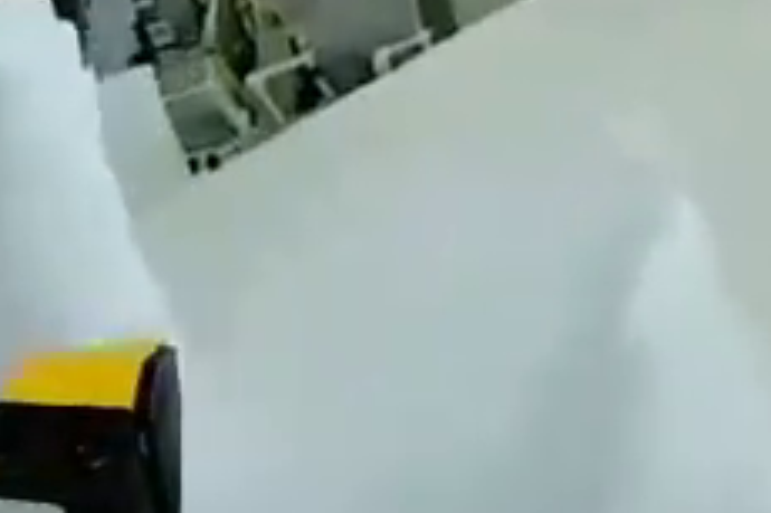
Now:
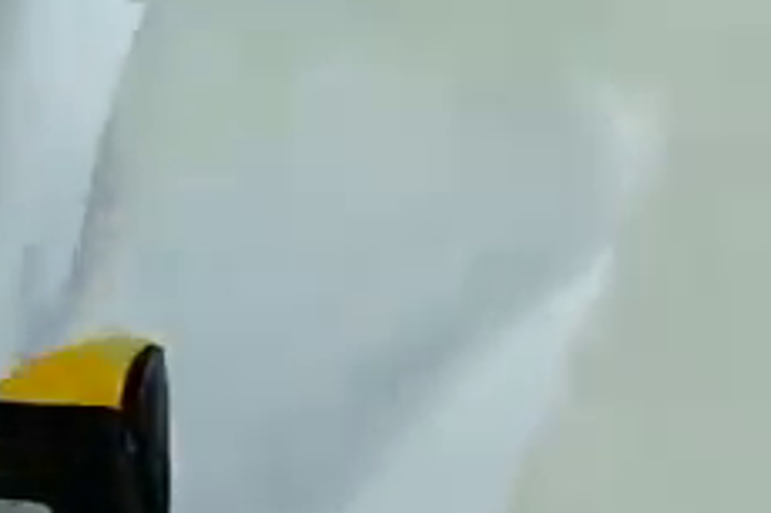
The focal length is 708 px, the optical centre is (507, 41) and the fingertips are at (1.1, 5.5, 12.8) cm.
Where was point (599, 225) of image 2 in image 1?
[656, 186]
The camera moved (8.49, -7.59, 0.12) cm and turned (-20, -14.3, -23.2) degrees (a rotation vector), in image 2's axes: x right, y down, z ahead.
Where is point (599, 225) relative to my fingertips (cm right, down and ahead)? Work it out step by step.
Match in image 1: (656, 186)
Lens distortion: small
Corrected for the turn = (656, 186) rotated by (20, 14.3, 23.2) degrees = (820, 30)
Parallax in x = 820 - 599 = 221 px
Pixels from centre = 820 - 507 = 313 px
Depth = (focal length * move right - pixels from centre * move ahead) / parallax = (708 * 8.49 - 313 * 0.12) / 221 = (6010.92 - 37.56) / 221 = 5973.36 / 221 = 27.0 cm
Right of the camera ≈ 3.6 cm
Down from the camera ≈ 7.2 cm
From the fingertips = (right, down, depth) - fingertips = (3.6, 7.2, 27.0) - (1.1, 5.5, 12.8) = (2.5, 1.7, 14.2) cm
Between the fingers? no
